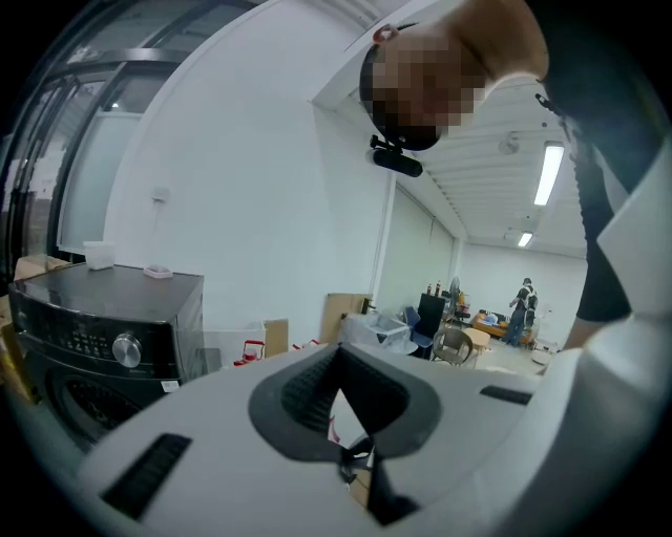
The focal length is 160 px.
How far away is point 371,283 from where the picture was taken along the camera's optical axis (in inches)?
67.86

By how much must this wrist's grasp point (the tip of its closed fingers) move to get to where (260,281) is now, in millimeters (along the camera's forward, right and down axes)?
(908, -541, 47)

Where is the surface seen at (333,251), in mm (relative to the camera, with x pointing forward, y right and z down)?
(1352, -47, -136)

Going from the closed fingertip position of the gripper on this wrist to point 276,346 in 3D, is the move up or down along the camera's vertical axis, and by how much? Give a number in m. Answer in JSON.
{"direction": "down", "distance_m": 0.561}

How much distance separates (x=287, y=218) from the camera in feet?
3.503

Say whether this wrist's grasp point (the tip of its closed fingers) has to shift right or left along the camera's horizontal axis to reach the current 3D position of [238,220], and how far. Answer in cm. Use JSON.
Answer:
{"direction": "left", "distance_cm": 63.5}

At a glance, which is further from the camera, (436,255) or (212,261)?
(436,255)

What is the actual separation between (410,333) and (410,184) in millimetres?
1967

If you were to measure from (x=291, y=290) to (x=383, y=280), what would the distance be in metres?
1.330

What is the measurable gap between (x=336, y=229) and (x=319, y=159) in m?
0.593

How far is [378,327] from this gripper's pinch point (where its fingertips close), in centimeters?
168.2

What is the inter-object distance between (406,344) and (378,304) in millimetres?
760

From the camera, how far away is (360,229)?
4.970ft

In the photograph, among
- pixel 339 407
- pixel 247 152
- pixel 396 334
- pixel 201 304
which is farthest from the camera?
pixel 396 334

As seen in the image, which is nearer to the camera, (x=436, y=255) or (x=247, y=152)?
(x=247, y=152)

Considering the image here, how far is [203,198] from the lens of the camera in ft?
2.374

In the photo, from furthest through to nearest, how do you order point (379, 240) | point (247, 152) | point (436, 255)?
point (436, 255)
point (379, 240)
point (247, 152)

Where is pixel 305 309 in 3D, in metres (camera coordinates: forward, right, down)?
(1.263, -0.278, 0.355)

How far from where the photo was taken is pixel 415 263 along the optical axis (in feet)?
8.512

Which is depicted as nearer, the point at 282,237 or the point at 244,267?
the point at 244,267

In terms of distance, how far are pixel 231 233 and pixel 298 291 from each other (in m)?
0.632

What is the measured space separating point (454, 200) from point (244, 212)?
3458 millimetres

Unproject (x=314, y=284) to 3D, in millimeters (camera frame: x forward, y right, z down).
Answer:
(1285, -200, 147)

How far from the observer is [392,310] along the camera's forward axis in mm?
2339

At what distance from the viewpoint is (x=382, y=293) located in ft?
6.911

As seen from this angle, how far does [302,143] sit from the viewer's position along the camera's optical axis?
1021mm

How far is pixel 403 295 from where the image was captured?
249.8cm
